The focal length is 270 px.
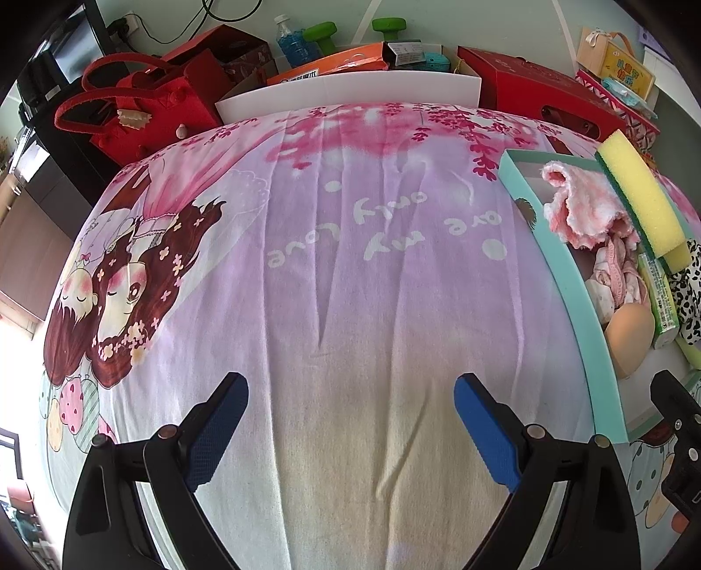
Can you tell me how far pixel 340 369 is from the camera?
140mm

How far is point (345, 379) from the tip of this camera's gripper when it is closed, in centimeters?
0.9

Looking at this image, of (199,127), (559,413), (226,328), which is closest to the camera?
(559,413)

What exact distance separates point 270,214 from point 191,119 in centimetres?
32.9

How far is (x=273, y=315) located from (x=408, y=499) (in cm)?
12.8

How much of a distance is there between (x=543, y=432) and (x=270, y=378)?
5.20 inches

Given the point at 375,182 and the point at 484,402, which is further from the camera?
the point at 375,182

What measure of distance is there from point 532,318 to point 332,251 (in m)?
0.136

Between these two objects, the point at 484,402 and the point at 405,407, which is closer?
the point at 484,402

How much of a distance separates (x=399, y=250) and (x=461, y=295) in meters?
0.049

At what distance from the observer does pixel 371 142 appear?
23.1 cm

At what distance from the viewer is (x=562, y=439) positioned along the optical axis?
0.101 meters

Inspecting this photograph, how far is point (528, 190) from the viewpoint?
150 mm

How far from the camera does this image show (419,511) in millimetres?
100

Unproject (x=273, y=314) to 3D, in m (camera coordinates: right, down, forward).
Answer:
(-0.046, 0.007, 0.159)

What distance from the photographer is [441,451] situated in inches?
4.46

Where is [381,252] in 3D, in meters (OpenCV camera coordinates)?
(0.021, -0.032, 0.171)

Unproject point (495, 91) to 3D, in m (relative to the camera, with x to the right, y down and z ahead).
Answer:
(0.233, -0.334, 0.282)

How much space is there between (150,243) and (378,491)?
281mm

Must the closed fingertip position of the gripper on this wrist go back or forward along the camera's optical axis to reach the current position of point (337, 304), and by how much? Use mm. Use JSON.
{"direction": "forward", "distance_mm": 27}

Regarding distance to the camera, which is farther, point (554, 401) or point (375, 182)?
point (375, 182)

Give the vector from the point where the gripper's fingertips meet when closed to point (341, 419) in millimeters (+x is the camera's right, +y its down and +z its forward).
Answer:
(-4, 24, -3)

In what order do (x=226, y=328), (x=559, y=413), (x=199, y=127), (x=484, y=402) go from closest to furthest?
1. (x=484, y=402)
2. (x=559, y=413)
3. (x=226, y=328)
4. (x=199, y=127)

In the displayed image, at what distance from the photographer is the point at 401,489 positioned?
0.107m

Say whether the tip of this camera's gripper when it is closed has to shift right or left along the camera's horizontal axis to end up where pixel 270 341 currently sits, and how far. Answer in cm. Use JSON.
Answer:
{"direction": "left", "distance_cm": 4.5}

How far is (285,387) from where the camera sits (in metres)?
0.138

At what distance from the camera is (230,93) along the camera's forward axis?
1.103 ft
